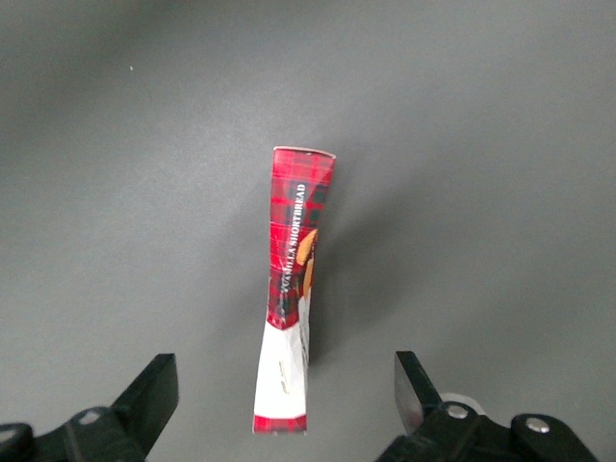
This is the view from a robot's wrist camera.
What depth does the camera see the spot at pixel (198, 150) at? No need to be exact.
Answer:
Approximately 13 in.
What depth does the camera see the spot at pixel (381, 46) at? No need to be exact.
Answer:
Approximately 13 in.
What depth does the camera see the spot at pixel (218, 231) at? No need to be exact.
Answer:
Approximately 14 in.
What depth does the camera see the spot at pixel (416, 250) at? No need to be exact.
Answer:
Approximately 15 in.
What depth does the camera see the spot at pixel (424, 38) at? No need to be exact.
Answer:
Approximately 13 in.
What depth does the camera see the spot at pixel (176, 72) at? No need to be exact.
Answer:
Approximately 13 in.
